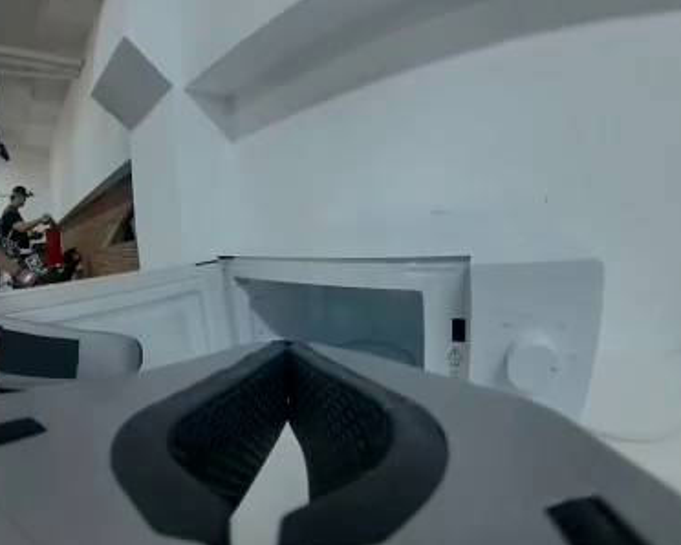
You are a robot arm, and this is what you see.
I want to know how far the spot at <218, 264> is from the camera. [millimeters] Approximately 388 mm
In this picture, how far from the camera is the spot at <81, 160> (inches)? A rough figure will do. Approximately 59 in
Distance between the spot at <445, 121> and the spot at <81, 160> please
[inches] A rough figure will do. Approximately 101 in
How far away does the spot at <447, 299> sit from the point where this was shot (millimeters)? Approximately 250 mm
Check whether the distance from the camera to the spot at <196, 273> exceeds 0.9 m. No
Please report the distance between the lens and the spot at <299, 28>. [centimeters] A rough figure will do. Approximately 44 cm
